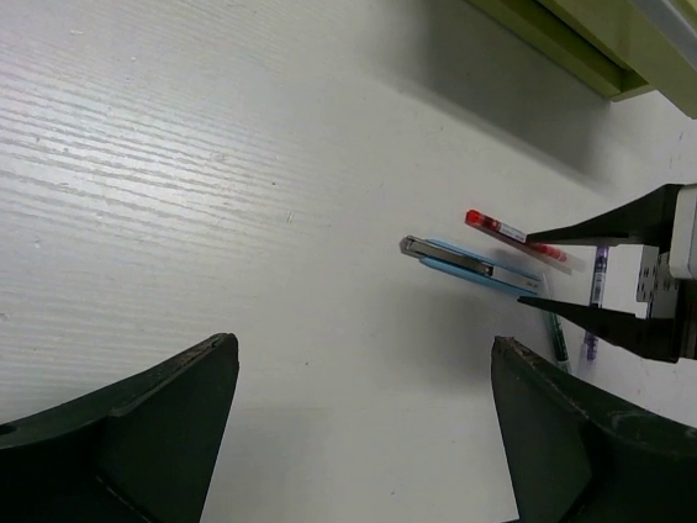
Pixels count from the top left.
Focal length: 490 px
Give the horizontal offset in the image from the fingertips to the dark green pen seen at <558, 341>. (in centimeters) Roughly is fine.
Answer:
Right by 16 cm.
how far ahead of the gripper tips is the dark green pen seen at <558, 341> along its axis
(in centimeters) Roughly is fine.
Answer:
Around 15 cm.
